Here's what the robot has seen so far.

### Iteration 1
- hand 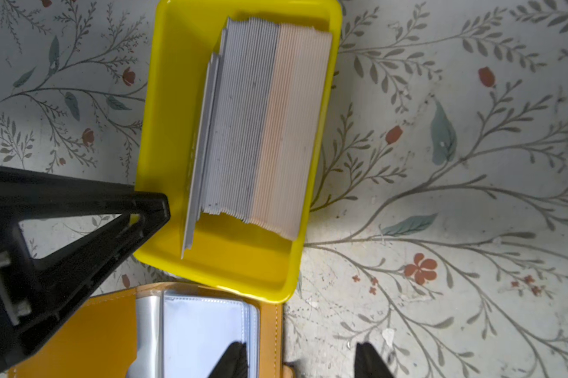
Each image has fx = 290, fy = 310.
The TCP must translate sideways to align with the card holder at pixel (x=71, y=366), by 12.9 centimetres left.

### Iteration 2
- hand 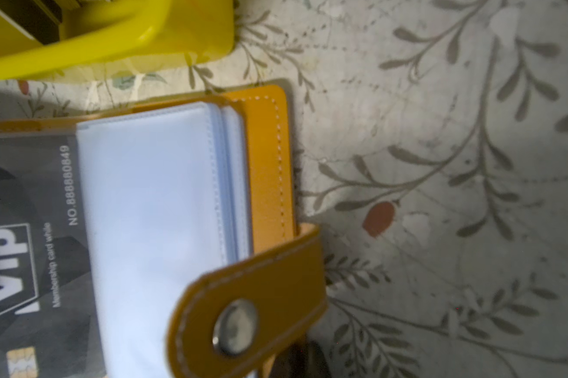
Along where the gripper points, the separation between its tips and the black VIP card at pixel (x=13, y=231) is 2.4 centimetres.
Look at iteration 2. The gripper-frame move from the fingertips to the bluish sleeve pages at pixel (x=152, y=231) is 4.9 centimetres left, 3.3 centimetres up and 2.0 centimetres forward.
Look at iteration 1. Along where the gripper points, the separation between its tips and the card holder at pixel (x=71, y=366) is 4.6 centimetres.

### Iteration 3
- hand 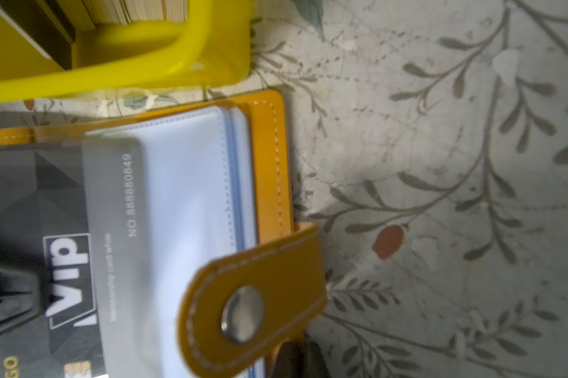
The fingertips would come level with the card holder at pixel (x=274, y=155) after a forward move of 2.6 centimetres.
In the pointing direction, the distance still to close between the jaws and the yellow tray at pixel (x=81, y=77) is 1.2 centimetres.
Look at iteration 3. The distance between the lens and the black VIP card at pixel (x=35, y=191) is 10.1 centimetres.
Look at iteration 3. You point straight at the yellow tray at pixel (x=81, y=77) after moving 5.1 centimetres left and 7.9 centimetres up.
